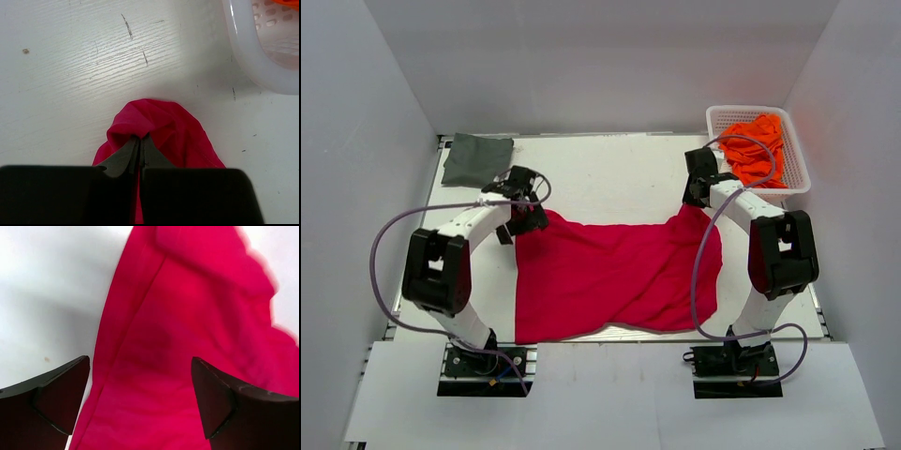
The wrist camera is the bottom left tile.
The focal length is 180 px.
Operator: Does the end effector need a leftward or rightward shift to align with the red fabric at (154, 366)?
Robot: right
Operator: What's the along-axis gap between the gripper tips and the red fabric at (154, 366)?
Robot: 28 mm
